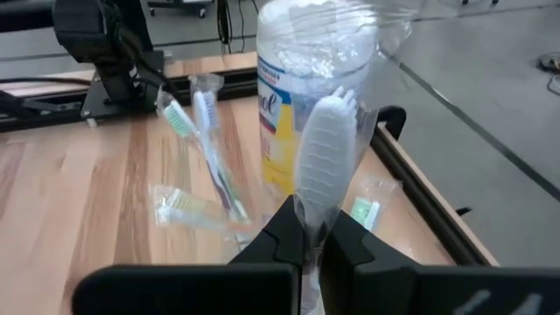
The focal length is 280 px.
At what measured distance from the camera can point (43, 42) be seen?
2549 millimetres

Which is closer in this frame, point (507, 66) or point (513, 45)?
point (507, 66)

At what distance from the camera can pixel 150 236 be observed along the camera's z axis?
1.071ft

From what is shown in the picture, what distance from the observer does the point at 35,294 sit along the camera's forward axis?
279 mm

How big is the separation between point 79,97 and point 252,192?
0.368m

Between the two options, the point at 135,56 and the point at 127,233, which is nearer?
the point at 127,233

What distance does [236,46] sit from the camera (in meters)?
2.612

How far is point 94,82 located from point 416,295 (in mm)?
605

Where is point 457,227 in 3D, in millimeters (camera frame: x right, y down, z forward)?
(203, 79, 321)

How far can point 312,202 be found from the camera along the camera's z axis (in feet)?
0.273

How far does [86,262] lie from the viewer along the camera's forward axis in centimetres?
30.2

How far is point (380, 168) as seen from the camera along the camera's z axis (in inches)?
16.09

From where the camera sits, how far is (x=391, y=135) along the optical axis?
477mm

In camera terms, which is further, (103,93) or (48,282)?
(103,93)

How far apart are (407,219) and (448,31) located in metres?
3.437

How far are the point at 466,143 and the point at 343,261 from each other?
2.043 metres

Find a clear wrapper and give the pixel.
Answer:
[325,157]

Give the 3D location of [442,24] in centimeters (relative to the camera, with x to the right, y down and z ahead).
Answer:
(181.9, -149.8, 313.8)
